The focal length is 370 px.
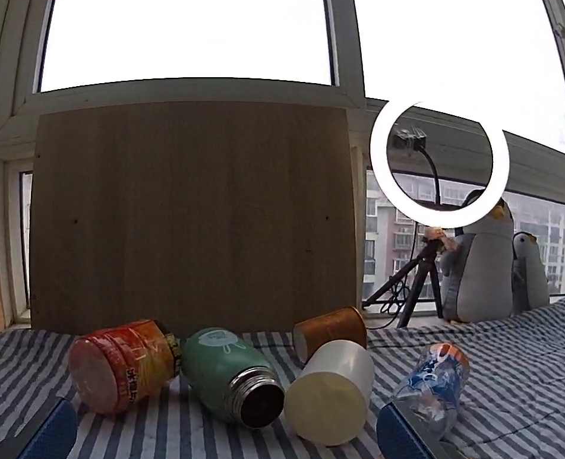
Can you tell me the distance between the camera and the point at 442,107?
710 mm

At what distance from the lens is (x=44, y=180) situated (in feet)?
1.71

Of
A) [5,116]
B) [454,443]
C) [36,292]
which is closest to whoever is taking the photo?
[454,443]

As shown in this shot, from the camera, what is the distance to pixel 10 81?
0.53m

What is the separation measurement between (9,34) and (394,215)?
89.7 cm

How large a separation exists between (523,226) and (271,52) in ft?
2.59

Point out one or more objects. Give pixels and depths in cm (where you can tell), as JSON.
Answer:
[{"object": "blue bottle", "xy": [431, 380], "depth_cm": 28.1}, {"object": "green flask", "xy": [232, 380], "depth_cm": 29.3}, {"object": "cream cup", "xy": [330, 395], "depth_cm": 27.9}, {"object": "red snack can", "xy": [122, 372], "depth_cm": 28.8}, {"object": "ring light", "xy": [440, 167]}]

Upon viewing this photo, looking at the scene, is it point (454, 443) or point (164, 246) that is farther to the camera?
point (164, 246)

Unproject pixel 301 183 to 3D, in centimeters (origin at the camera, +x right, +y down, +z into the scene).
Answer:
(3.2, -7.7, 60.8)

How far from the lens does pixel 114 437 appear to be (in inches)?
10.22

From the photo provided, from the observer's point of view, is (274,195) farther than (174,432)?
Yes

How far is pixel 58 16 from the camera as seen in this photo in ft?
1.89

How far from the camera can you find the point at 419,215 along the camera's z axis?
641mm

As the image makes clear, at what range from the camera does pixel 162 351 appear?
0.34 metres

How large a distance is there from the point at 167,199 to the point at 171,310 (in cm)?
17.7

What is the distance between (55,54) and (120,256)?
463mm

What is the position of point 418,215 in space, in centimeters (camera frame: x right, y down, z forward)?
(25.0, -3.3, 64.2)

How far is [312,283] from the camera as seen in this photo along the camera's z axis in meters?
0.59
